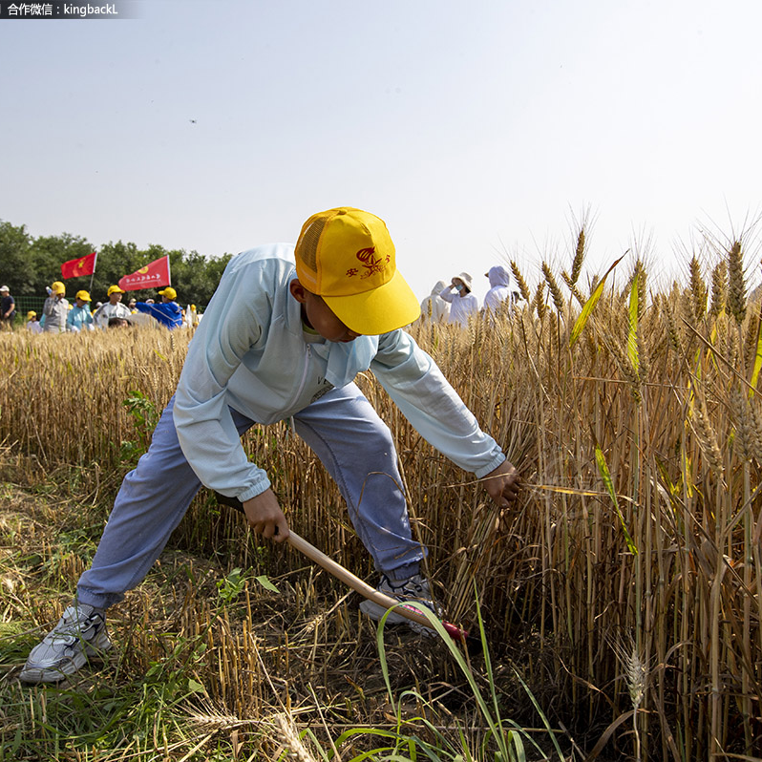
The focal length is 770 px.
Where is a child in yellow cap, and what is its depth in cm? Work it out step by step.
Location: (308, 383)
Opposite edges: (27, 682), (412, 293)
Span in pixels = sqrt((412 - 27)**2 + (682 - 293)**2) = 547 px
Actual span ~ 97.2 cm
Distance from the camera = focal length * actual span / span in pixels = 770 * 97.2 / 547 = 136.8 cm
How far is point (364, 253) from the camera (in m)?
1.145
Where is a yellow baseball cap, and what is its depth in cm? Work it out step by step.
Location: (354, 270)
Opposite edges: (313, 214), (398, 327)
Span in pixels = sqrt((398 - 313)**2 + (327 - 214)**2) = 141 px
Actual span ~ 21.1 cm
Distance from the camera = focal length * actual span / span in pixels = 770 * 21.1 / 141 = 115.2 cm
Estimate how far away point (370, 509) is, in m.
1.504
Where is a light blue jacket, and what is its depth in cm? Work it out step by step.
Location: (297, 374)
Opposite edges: (187, 354), (498, 446)
Span in pixels = sqrt((498 - 187)**2 + (446 - 354)**2) = 324 px
Actual span ~ 56.0 cm
Distance from the camera = focal length * actual span / span in pixels = 770 * 56.0 / 324 = 133.1 cm
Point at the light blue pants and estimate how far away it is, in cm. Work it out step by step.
Location: (177, 487)
Opposite edges: (104, 532), (393, 466)
Span in pixels = sqrt((393 - 104)**2 + (532 - 466)**2) = 296 px
Actual span ~ 57.4 cm
Distance from the camera = focal length * actual span / span in pixels = 770 * 57.4 / 296 = 149.3 cm
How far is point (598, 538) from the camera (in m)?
1.150
